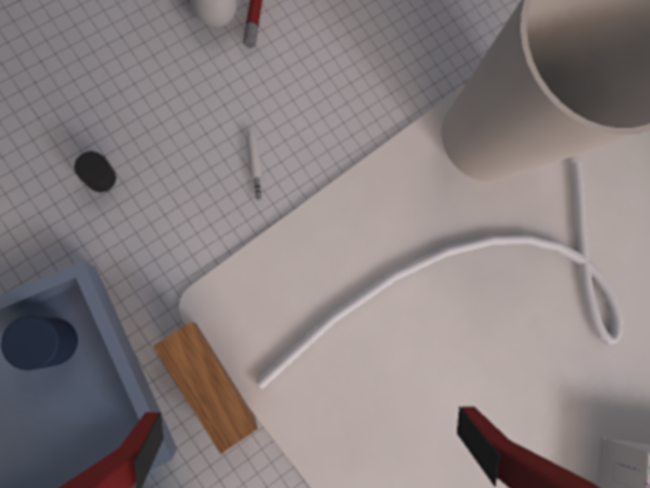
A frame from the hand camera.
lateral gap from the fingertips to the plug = Left 2.5 cm
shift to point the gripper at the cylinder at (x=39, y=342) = Left 13.5 cm, then up 0.2 cm
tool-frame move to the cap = Left 11.7 cm, then up 8.8 cm, then forward 12.5 cm
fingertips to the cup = 26.4 cm
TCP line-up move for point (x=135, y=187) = Left 10.0 cm, then up 7.9 cm
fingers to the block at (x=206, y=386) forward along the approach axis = 7.4 cm
